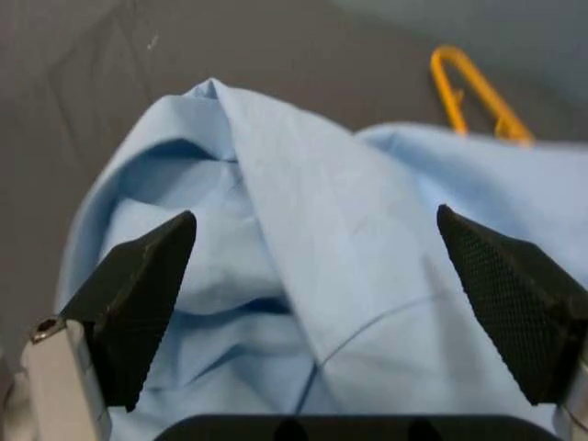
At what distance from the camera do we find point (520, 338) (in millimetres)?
78

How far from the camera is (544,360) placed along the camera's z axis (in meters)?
0.072

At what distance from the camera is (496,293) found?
87 mm

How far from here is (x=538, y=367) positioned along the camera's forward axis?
0.073 meters
